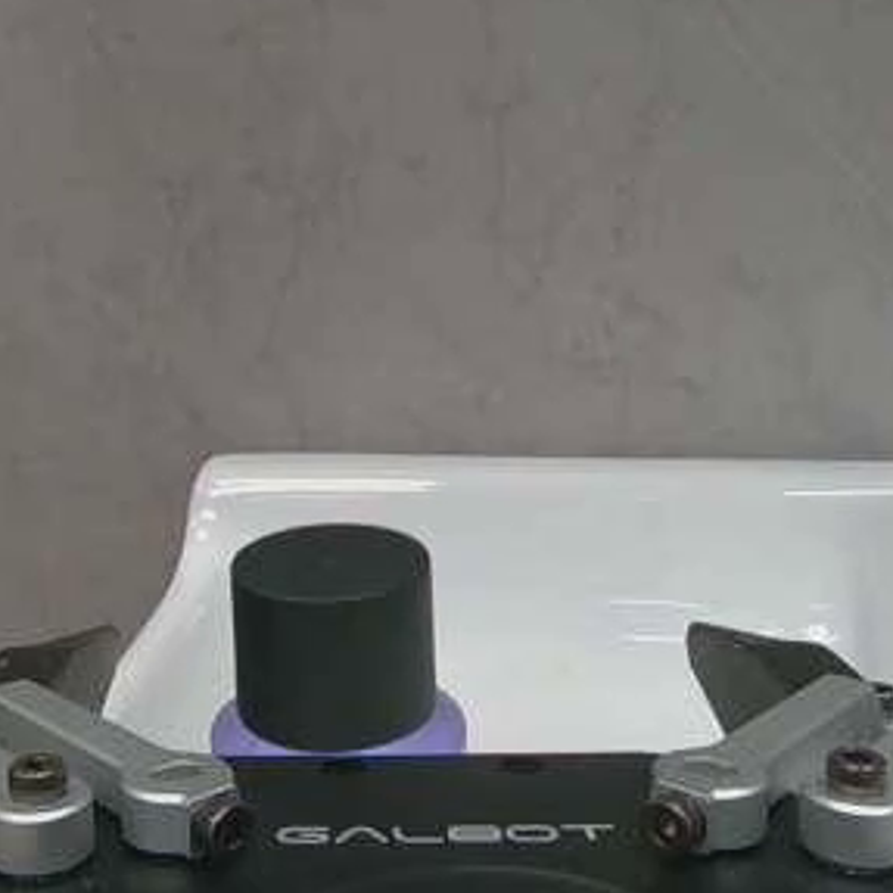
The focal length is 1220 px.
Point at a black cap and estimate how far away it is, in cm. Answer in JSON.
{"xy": [331, 598], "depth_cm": 18.7}
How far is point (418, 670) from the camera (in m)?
0.198
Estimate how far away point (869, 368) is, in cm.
39.2
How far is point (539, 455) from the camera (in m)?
0.418
